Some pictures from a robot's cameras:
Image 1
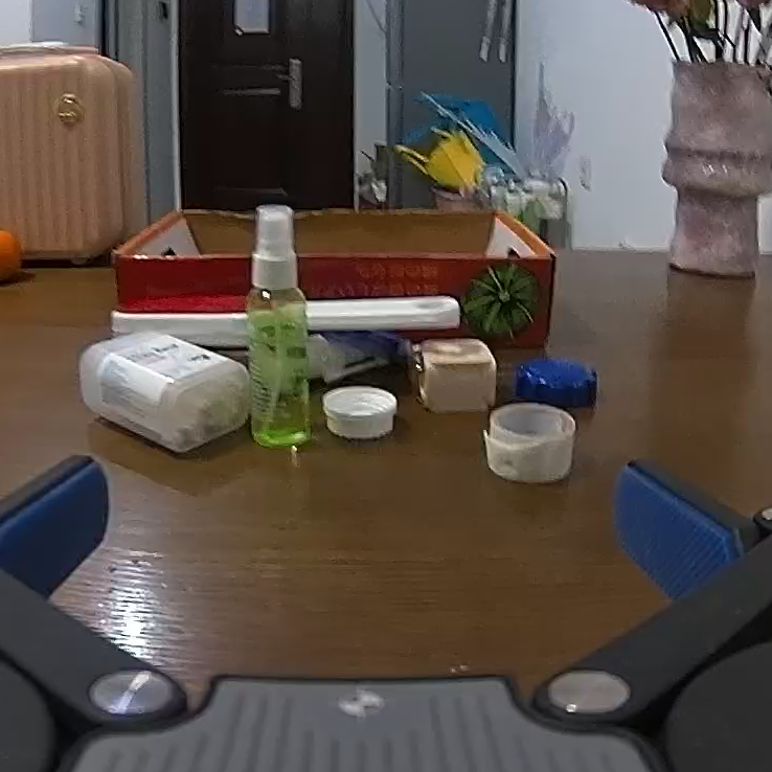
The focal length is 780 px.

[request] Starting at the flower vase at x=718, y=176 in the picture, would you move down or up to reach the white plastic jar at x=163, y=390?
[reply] Down.
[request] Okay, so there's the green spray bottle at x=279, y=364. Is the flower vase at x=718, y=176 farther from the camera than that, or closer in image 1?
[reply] Farther.
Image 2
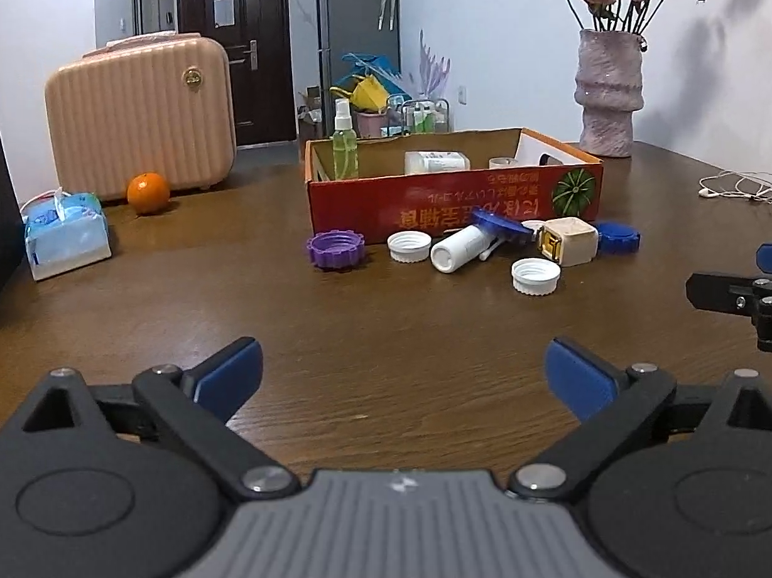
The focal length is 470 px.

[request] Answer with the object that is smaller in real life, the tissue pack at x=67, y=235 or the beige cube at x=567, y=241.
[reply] The beige cube.
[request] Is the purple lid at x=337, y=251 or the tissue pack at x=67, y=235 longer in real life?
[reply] The tissue pack.
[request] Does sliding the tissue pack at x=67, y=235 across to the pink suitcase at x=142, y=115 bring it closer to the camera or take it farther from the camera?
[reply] Farther.
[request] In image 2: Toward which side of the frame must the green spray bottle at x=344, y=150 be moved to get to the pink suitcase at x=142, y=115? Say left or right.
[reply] Left.
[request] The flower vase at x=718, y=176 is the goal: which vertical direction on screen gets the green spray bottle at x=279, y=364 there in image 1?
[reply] Up.
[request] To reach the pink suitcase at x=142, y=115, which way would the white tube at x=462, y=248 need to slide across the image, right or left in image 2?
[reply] Left.
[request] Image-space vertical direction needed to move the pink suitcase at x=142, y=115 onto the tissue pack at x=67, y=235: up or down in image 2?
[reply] Down.
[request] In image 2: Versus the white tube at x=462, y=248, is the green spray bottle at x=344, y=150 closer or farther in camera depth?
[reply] Farther.
